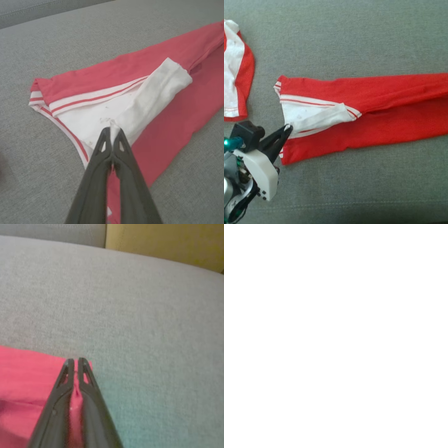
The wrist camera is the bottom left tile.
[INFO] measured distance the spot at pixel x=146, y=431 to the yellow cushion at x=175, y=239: 16.1 inches
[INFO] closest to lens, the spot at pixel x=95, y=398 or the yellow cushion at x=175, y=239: The spot at pixel x=95, y=398
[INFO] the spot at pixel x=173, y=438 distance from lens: 5.7 inches
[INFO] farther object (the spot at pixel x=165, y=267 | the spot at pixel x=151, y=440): The spot at pixel x=165, y=267
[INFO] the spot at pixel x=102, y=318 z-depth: 7.7 inches
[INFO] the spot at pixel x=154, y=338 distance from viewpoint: 7.8 inches
